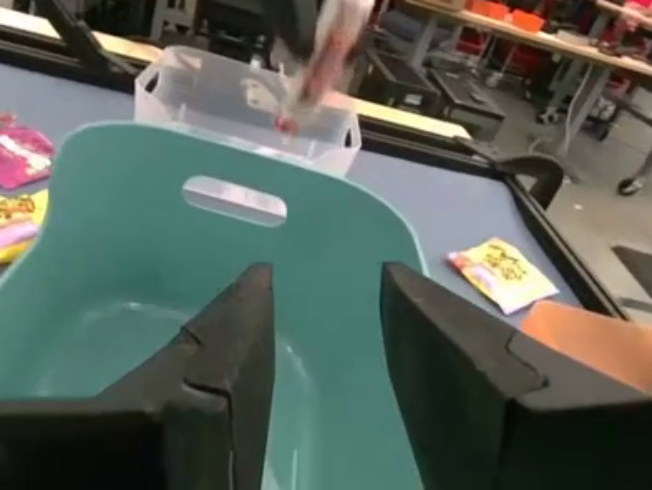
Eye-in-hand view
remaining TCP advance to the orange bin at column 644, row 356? 0.204 meters.
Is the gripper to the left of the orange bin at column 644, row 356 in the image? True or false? True.
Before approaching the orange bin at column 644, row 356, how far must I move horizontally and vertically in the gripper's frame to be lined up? Right by 0.238 meters, down by 0.174 meters.
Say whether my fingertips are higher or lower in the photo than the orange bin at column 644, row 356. Higher.
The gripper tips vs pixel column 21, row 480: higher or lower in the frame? Higher.
